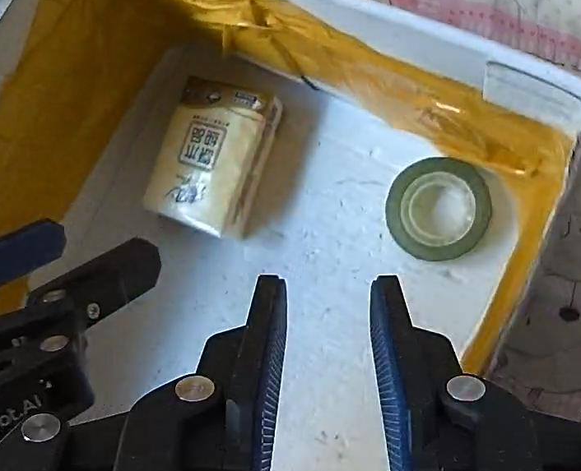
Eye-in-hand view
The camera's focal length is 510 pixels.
Locate a yellow tissue pack and estimate the distance from the camera (cm). (213, 172), 24.2 centimetres
How far back from the lens is pixel (522, 15)? Reply in plain English. It's 22.3 centimetres away.
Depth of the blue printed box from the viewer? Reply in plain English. I'd need a view that shows the blue printed box, and this one doesn't.
distance camera the green tape roll
Reply in plain English. I'd say 22.4 centimetres.
Is it more than 42 centimetres from the camera to pixel (309, 317)? No.
Give a pixel on the white box, and its distance along the optical axis in cm. (541, 89), 11.3 centimetres
